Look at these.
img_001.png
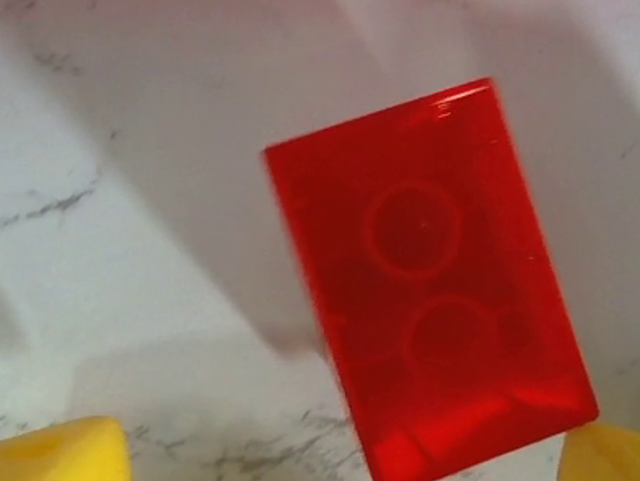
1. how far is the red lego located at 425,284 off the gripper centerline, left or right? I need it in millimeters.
Right 10 mm
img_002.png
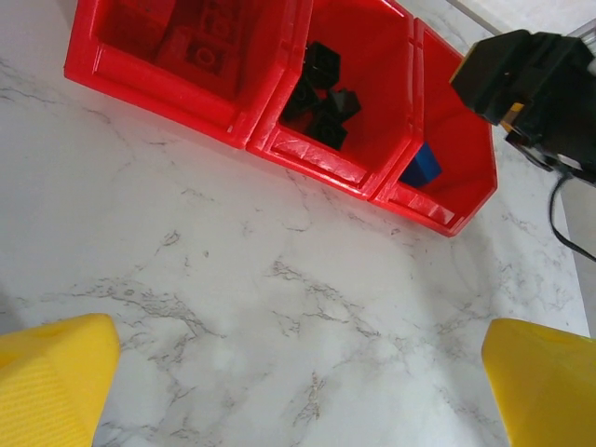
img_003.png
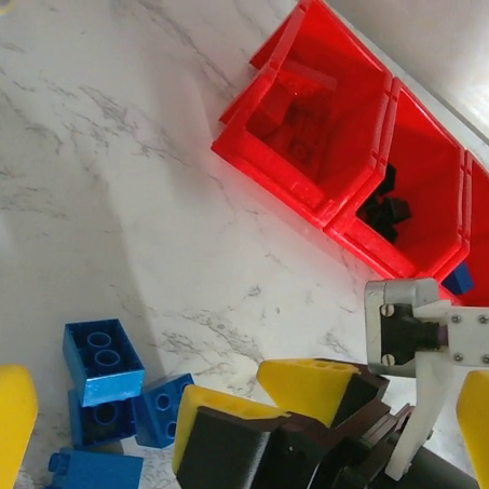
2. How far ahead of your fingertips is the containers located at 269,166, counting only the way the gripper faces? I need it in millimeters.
264 mm
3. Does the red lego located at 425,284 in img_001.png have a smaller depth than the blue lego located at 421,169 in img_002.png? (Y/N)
Y
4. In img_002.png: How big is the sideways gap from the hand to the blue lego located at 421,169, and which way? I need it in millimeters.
Right 120 mm
